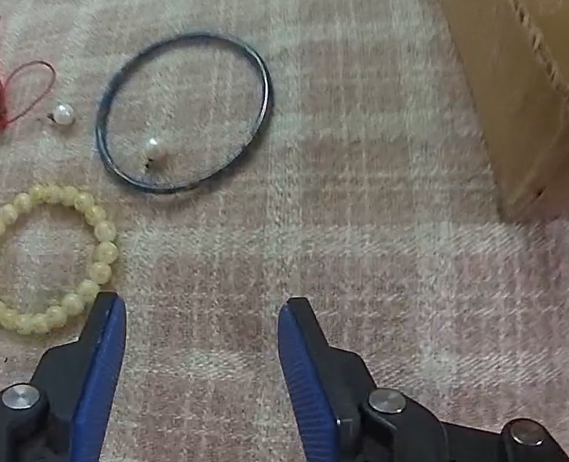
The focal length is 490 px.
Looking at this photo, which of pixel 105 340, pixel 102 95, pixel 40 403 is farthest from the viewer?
pixel 102 95

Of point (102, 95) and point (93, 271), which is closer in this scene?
point (93, 271)

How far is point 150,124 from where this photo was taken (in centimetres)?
17.6

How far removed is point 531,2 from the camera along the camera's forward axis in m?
0.16

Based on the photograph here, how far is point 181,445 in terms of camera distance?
5.56 inches

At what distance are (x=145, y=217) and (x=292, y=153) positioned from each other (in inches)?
2.18

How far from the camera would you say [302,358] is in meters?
0.10

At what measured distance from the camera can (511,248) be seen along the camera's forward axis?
0.14 m

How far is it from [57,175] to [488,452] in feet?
0.56

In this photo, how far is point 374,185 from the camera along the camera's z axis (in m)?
0.16

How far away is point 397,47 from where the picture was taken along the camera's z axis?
0.552ft

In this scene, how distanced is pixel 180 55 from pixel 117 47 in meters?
0.03

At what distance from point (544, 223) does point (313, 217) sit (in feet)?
0.25

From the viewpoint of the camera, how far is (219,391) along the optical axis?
0.14m

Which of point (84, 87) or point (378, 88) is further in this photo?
point (84, 87)

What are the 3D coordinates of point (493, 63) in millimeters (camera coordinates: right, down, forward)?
(60, -44, 122)

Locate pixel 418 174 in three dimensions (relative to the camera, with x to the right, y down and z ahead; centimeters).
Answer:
(4.4, -1.7, 15.5)

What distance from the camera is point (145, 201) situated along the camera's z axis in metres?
0.17

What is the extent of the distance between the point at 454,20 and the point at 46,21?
0.19 metres

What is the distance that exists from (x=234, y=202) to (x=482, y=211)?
82mm

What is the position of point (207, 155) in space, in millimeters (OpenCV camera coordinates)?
(-27, -27, 169)

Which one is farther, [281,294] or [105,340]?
[281,294]

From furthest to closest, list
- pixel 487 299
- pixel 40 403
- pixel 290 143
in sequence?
1. pixel 290 143
2. pixel 487 299
3. pixel 40 403
